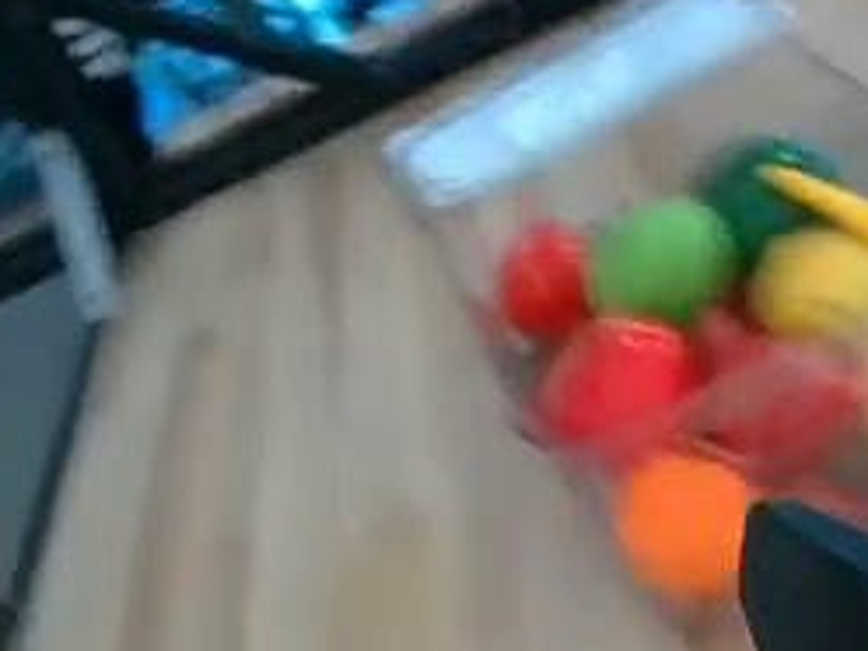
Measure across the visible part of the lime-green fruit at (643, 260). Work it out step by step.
Real size ≈ 5.4 cm
Endpoints: (593, 260), (733, 260)
Size in pixels = 733 - 593 = 140 px
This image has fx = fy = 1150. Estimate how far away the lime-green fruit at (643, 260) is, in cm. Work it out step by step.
Distance from the camera = focal length × real size / size in pixels = 1150 × 5.4 / 140 = 44.4 cm
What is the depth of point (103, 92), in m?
0.869
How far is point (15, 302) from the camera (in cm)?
94.1
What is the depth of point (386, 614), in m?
0.463
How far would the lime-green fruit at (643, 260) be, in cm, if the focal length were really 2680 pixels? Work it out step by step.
Distance from the camera = focal length × real size / size in pixels = 2680 × 5.4 / 140 = 103.4 cm
